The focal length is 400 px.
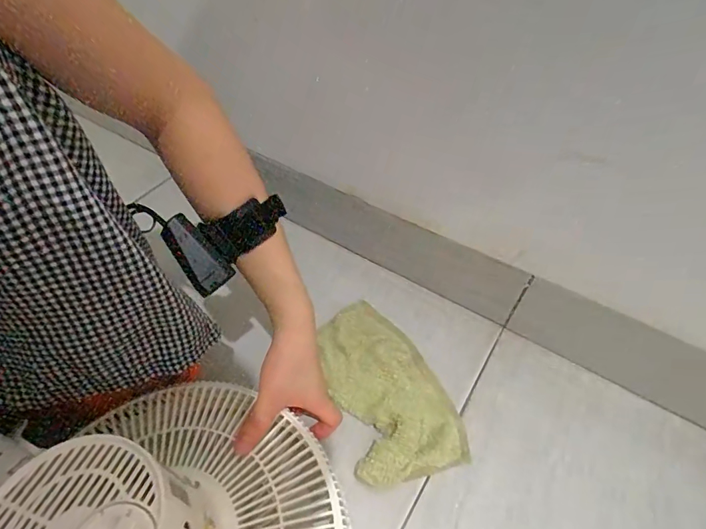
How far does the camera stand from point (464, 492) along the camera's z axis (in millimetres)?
411

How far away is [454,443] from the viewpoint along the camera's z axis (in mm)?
434

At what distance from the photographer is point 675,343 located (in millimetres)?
407

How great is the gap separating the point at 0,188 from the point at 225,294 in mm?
358

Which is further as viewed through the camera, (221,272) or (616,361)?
(616,361)

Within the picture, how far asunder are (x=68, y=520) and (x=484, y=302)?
0.454m

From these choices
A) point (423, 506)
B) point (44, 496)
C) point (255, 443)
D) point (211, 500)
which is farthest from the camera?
point (423, 506)

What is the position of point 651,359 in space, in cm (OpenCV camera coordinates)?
(32.2, 10.3, 43.5)

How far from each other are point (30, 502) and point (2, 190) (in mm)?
172

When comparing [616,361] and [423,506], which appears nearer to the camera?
[423,506]

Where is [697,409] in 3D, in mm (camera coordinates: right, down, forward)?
(374, 157, 438)

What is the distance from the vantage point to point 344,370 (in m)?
0.478

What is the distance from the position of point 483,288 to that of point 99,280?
0.407 meters

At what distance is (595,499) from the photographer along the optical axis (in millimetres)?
402

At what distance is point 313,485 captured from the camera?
348 millimetres

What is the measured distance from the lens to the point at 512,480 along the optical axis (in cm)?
41.5

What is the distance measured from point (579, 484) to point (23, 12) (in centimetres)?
61.4

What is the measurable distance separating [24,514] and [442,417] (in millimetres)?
360

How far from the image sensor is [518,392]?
1.582 feet

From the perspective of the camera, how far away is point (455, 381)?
492 millimetres

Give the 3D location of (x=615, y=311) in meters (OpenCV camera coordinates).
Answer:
(0.273, 0.049, 0.421)

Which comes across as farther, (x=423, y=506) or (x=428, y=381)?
(x=428, y=381)

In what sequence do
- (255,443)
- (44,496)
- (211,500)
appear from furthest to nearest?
1. (255,443)
2. (211,500)
3. (44,496)
